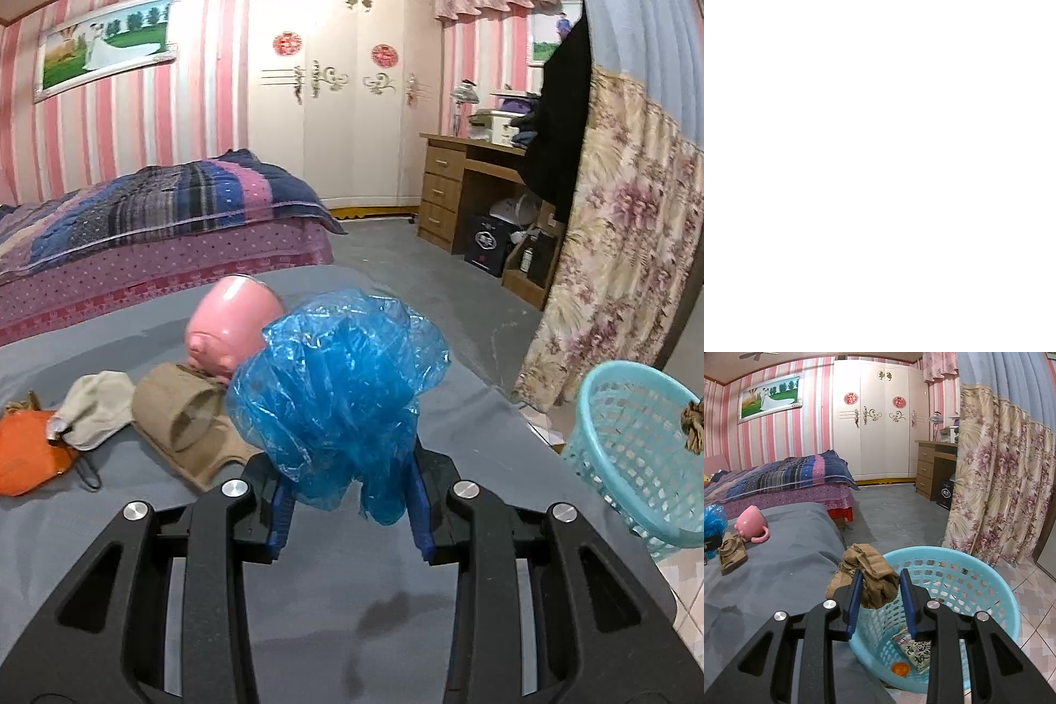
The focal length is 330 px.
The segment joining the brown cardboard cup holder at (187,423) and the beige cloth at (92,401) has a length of 3.7 inches.
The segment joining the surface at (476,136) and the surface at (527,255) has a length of 39.3 inches.
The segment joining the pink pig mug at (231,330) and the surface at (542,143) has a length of 57.9 inches.
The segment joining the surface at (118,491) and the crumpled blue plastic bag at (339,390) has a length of 8.1 inches.
